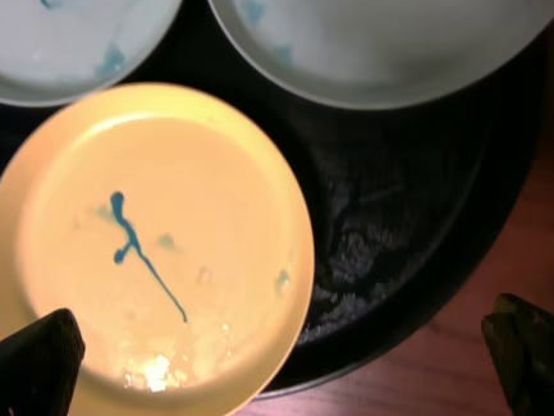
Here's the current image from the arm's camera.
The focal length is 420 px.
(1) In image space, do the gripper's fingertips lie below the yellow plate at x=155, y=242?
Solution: yes
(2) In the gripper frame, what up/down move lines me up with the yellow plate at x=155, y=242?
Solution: 0.056 m down
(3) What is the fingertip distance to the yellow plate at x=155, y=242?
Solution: ~0.154 m
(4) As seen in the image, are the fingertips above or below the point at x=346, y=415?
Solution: above
